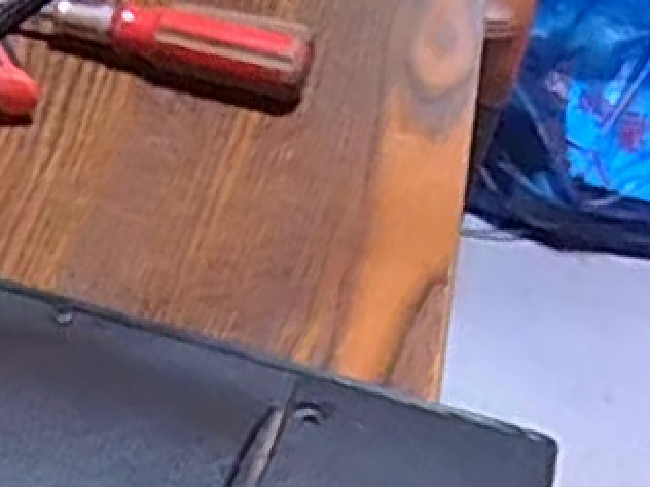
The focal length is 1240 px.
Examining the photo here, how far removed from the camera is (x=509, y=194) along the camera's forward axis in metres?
1.366

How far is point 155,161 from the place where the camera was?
1.221 ft

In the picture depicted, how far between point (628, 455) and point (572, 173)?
0.290m

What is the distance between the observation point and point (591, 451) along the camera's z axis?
1.252 meters

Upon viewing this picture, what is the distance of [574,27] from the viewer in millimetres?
1287

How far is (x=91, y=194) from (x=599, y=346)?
1.035m

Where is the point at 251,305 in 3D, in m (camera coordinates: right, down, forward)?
(-0.020, 0.017, 0.337)

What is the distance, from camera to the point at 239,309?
1.101 ft

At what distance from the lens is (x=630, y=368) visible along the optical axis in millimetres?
1319

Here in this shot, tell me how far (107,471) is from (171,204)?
12.7 centimetres

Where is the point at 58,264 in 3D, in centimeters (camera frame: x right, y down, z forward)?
(-7.4, 0.6, 33.8)

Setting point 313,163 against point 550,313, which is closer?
point 313,163

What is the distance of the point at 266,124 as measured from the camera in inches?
15.22

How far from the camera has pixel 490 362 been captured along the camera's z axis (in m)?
1.276

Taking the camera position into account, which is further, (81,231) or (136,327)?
(81,231)

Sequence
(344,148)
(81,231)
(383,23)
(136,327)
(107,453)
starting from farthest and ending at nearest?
(383,23)
(344,148)
(81,231)
(136,327)
(107,453)

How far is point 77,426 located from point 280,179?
13.5cm

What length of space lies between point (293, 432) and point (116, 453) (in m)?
0.037

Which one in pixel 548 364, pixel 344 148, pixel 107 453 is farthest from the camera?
pixel 548 364

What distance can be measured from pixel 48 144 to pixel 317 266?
0.304ft

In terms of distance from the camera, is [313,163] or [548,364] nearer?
[313,163]

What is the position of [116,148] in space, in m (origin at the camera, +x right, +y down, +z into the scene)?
(-0.064, -0.029, 0.373)

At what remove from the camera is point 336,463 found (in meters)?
0.256
